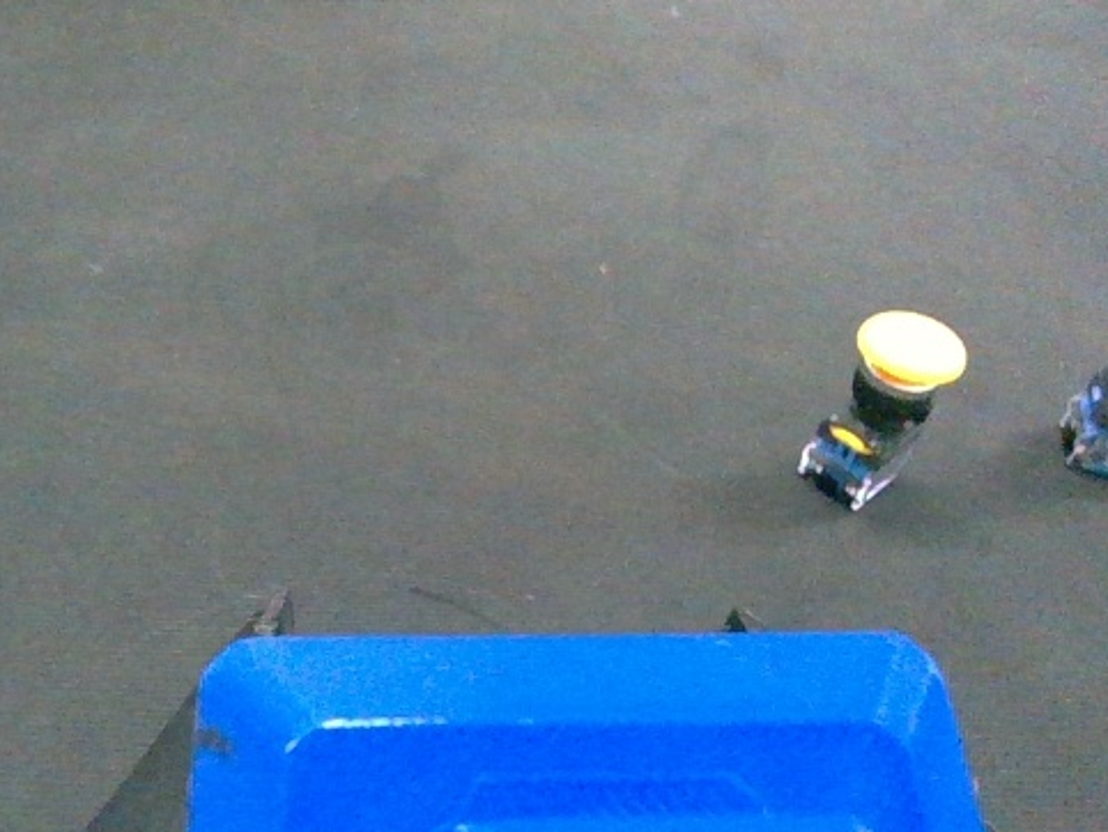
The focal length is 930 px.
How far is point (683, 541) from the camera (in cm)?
38.3
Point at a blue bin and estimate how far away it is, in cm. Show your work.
Pixel: (585, 812)
Edge pixels: (187, 802), (978, 802)
Span in pixels = 978 - 187 = 791 px
True span ≈ 5.2 cm
Distance = focal length × true span / span in pixels = 930 × 5.2 / 791 = 6.1 cm
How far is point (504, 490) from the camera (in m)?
0.402
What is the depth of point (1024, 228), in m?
0.582
